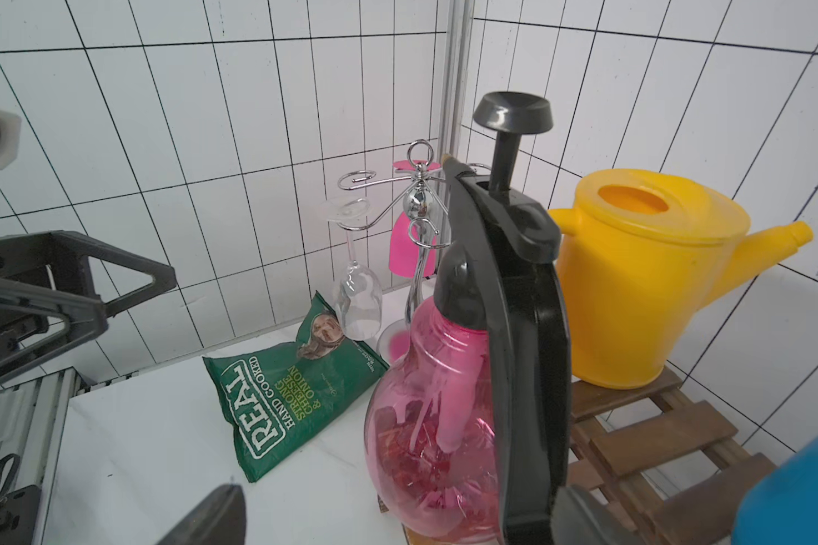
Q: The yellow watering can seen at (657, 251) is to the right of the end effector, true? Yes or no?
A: yes
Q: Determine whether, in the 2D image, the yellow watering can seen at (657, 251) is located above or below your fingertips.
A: above
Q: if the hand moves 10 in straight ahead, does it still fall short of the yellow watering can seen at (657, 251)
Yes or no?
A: no
